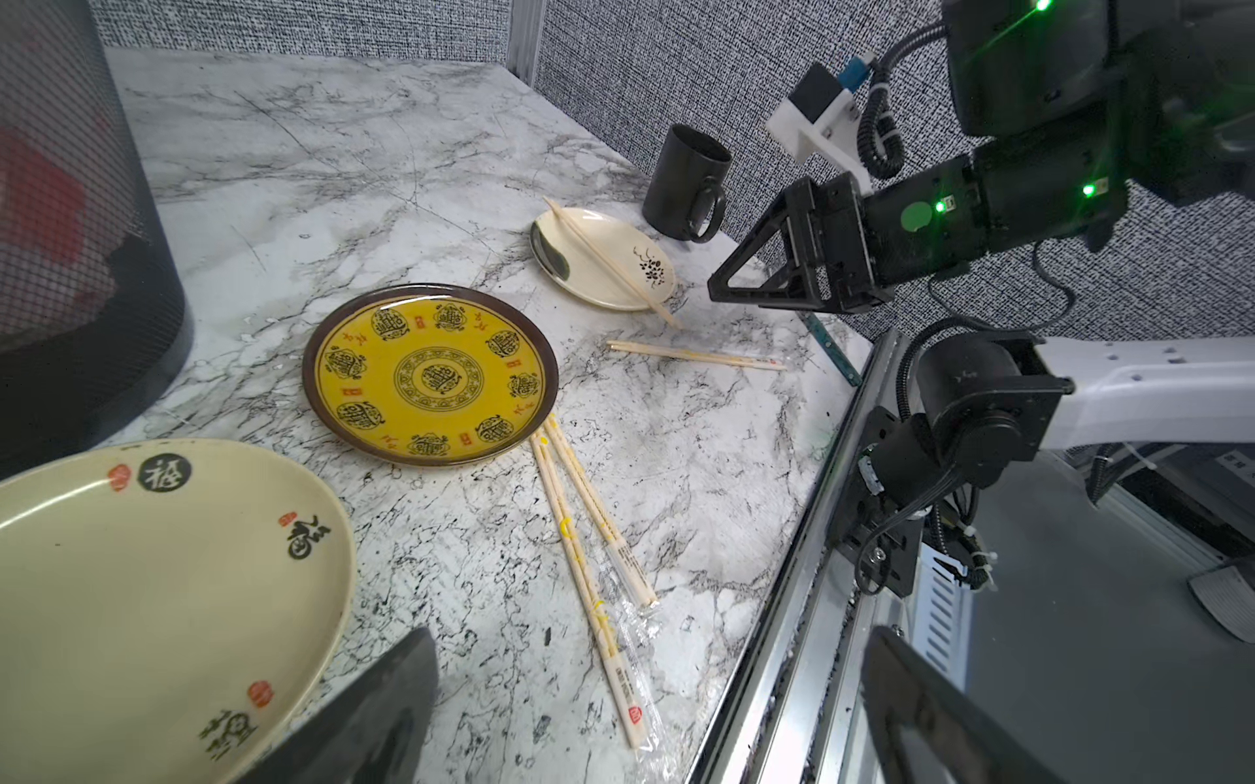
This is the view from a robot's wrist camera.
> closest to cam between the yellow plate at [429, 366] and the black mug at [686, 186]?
The yellow plate is nearer the lens.
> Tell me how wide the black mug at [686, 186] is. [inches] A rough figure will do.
It measures about 3 in.
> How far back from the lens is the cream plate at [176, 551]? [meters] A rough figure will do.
0.19 m or so.
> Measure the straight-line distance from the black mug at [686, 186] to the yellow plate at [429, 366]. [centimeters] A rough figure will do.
I'd say 35 cm.
